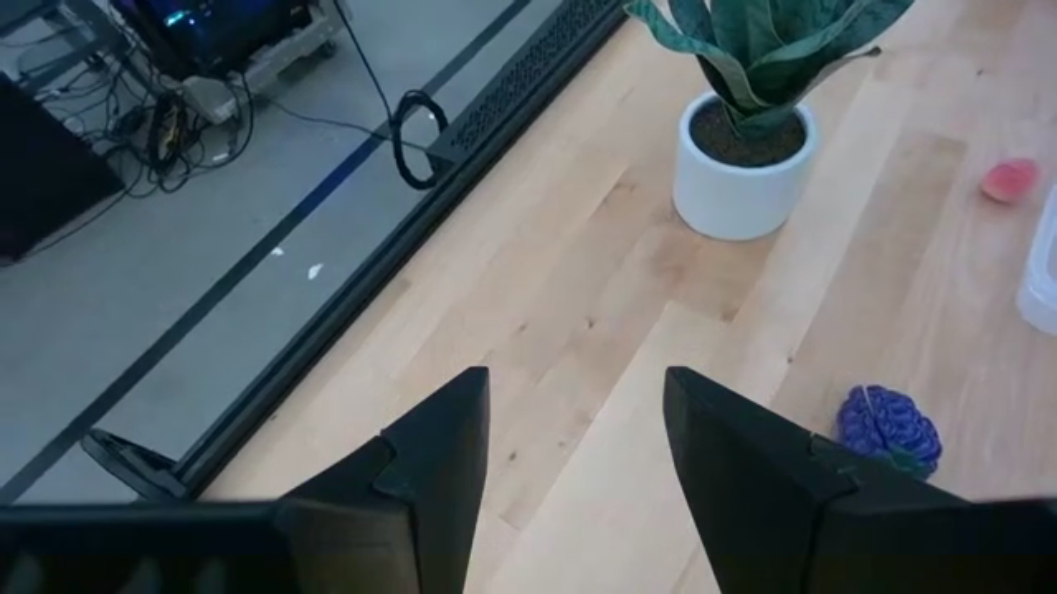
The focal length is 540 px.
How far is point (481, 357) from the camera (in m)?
0.401
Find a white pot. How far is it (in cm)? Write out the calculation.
Pixel: (735, 200)
Opposite edges: (677, 160), (805, 178)
Apparent size = √((805 - 677)² + (178 - 160)²) = 129 px
Physical size ≈ 9.0 cm
Distance from the camera = focal length · physical size / apparent size = 540 · 9.0 / 129 = 37.7 cm
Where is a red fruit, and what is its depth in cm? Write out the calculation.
Pixel: (1011, 180)
Opposite edges: (1000, 200), (1021, 159)
Apparent size = √((1021 - 1000)² + (200 - 159)²) = 46 px
Physical size ≈ 3.2 cm
Distance from the camera = focal length · physical size / apparent size = 540 · 3.2 / 46 = 37.6 cm
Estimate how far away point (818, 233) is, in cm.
40.9
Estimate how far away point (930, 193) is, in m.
0.411
